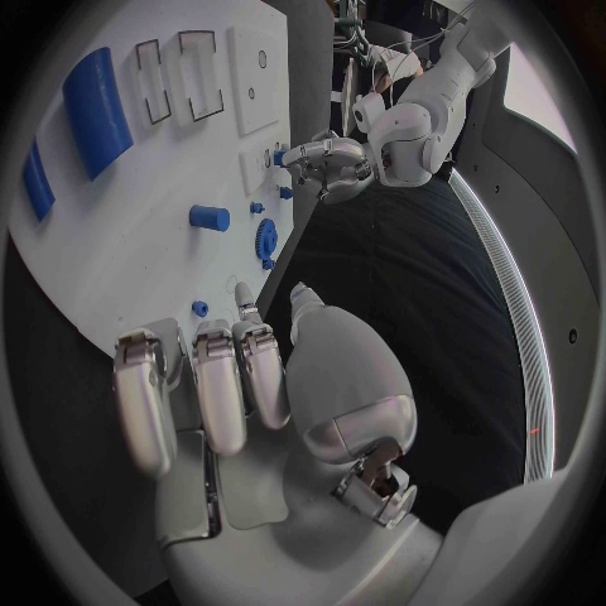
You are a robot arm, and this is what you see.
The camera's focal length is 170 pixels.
What is the distance between the camera and the gear near (267,239) in inches? Just the number.
11.3

How far into the scene is point (309,128), counting from the camera in inches? Just the number.
14.6

What's the distance from my viewpoint to point (250,272) in inches? Just the number.
11.4

Camera-wise, point (206,227) or point (361,226), which is closer?
point (206,227)

How much distance separates the camera from point (368,244) in inches? Just the number.
38.7

In this picture, how far from the camera is point (427,222) in inches? Just the number.
47.9

Less than 20 in from the camera: is that where point (261,173) is? Reply YES or NO.
YES

